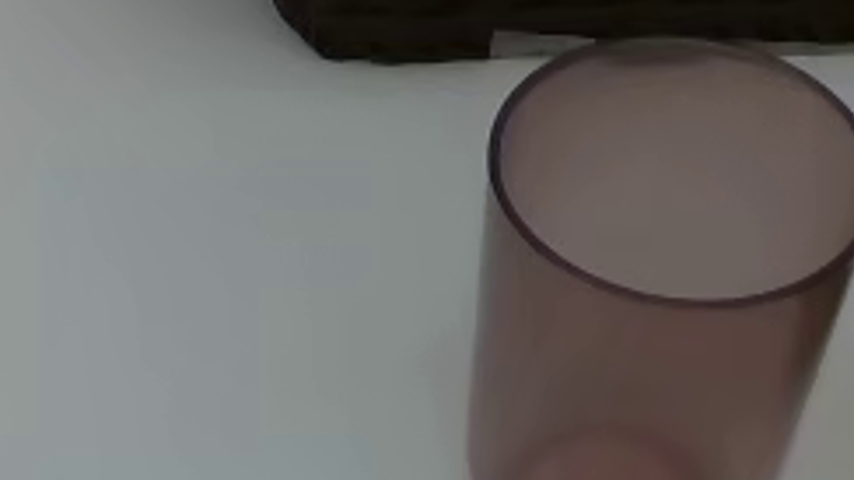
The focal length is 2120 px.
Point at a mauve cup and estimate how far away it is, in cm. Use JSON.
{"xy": [670, 320], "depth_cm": 35.8}
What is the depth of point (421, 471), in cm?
45.9
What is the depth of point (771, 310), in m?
0.355
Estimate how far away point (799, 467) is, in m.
0.461
